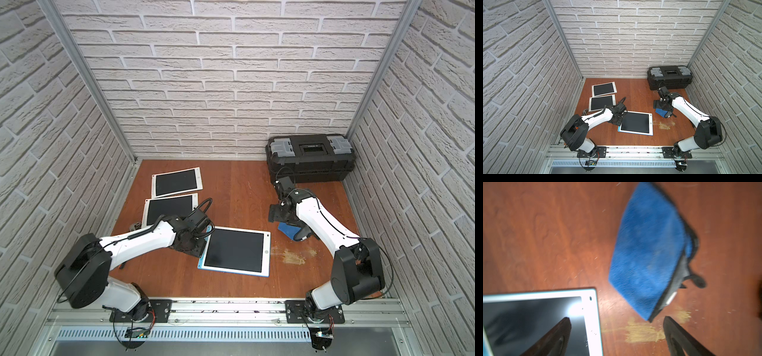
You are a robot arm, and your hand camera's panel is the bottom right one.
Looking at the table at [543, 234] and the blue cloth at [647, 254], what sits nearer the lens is the blue cloth.
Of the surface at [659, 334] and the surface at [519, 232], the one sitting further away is the surface at [659, 334].
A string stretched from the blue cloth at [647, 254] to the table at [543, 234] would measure 18.9cm.
